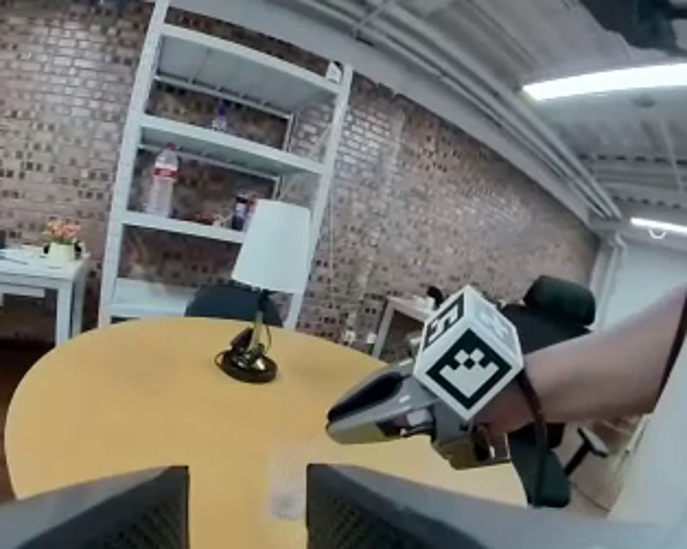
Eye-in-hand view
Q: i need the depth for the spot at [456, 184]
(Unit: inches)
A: 126.2
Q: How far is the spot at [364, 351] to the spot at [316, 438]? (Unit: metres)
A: 2.500
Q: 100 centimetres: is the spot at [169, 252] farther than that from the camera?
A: Yes
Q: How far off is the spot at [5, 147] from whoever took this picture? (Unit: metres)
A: 1.246
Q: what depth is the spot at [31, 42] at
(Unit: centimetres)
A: 121.3
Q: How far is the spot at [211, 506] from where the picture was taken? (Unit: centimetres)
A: 30.9
